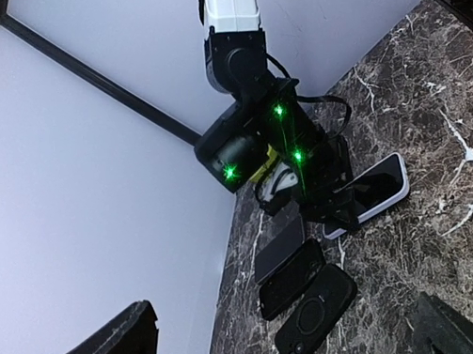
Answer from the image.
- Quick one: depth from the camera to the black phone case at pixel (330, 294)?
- It's 39 cm away.
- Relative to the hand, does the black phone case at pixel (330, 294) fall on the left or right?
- Right, no doubt.
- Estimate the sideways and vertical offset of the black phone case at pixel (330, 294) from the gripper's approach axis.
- The gripper should go 6 cm to the right and 24 cm down.
